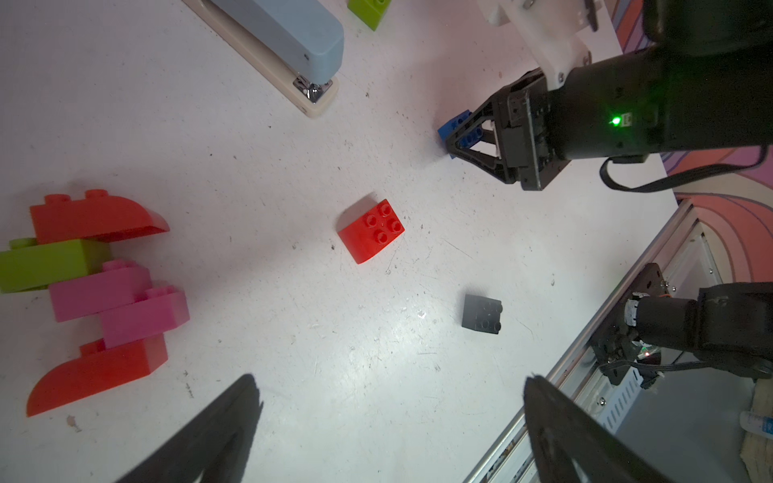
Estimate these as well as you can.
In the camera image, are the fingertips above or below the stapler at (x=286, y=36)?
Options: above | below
below
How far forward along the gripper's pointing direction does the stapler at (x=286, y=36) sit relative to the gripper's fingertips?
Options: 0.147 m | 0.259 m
0.147 m
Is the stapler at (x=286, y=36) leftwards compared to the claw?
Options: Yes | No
Yes
